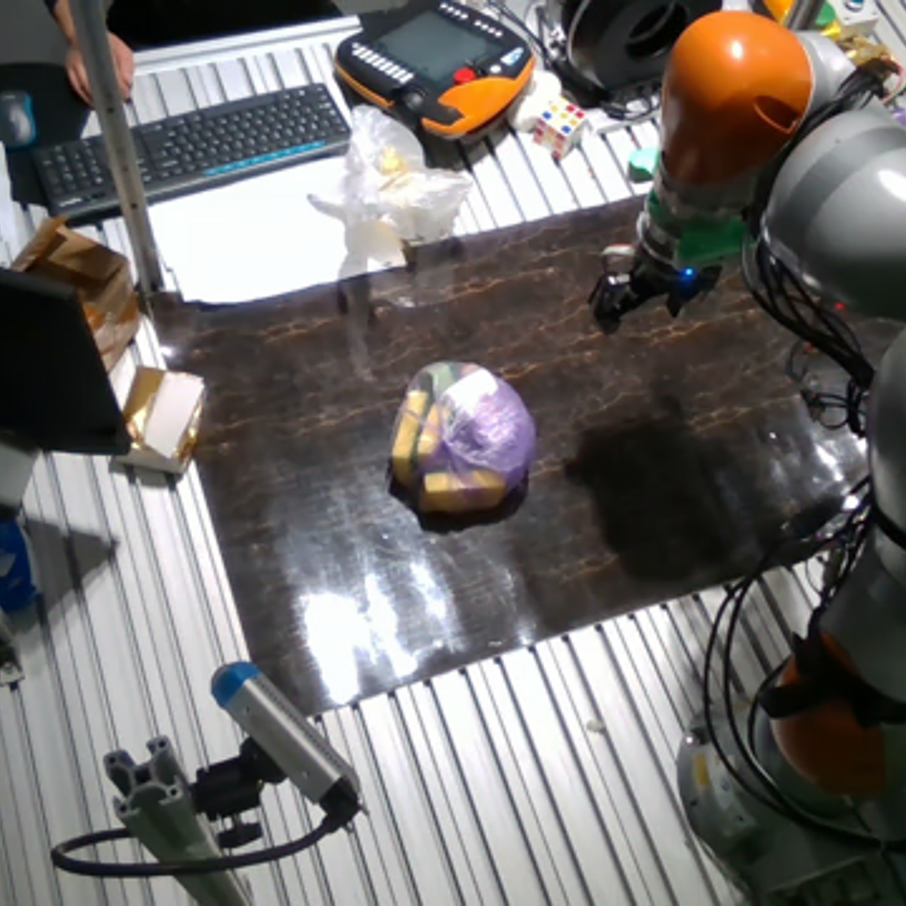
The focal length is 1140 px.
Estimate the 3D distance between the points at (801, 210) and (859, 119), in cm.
8.4
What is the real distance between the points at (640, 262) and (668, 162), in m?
0.165
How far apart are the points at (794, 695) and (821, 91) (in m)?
0.524
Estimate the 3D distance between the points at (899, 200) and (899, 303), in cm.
7.7
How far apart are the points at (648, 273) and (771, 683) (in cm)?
45.6
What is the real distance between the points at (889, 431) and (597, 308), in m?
0.559
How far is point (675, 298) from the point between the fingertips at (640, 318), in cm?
4.7
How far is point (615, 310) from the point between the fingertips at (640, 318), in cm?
7.3
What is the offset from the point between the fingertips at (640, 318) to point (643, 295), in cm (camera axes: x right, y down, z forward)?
-1.0, -1.5, -8.4
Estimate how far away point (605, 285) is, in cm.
124.7
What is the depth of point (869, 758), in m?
0.945
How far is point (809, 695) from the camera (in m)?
0.959
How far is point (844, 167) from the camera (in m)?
0.853
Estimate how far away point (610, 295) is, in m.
1.244
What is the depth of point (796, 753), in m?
0.977
